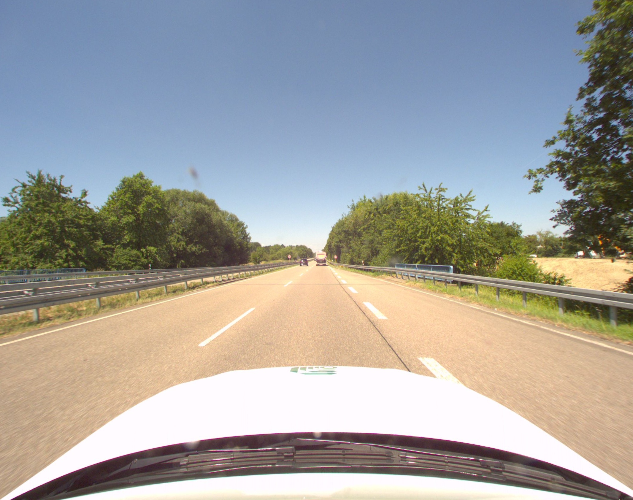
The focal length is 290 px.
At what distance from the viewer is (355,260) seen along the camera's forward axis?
42689 mm

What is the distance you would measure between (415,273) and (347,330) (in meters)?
13.3

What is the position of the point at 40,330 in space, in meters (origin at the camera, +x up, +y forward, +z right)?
(-1.79, 6.33, -6.27)

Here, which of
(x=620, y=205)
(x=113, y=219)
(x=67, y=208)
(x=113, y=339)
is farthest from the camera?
(x=113, y=219)

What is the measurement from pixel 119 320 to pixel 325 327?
5.55 m

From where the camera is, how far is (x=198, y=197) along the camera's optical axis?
55347 mm

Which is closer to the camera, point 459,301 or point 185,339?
point 185,339

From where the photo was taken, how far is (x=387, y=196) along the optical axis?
125ft

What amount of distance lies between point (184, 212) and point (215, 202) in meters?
9.32

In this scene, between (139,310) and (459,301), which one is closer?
(139,310)

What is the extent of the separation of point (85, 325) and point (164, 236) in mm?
40669

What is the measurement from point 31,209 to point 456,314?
38742 millimetres

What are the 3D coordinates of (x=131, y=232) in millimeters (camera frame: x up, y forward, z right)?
(2145, 35538, -23154)

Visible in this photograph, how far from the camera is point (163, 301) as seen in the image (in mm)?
10951

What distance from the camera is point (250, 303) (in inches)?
401

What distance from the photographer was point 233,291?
14.4m

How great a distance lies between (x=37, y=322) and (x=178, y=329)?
12.4 ft

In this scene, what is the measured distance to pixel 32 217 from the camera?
29.6m

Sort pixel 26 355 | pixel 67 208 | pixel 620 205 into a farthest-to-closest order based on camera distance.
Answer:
pixel 67 208 > pixel 620 205 > pixel 26 355

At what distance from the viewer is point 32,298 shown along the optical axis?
22.3 feet

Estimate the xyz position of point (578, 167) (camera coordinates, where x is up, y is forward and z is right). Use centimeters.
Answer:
(264, 968, 854)

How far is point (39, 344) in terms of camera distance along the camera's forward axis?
5.19 meters

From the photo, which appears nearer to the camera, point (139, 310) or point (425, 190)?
point (139, 310)
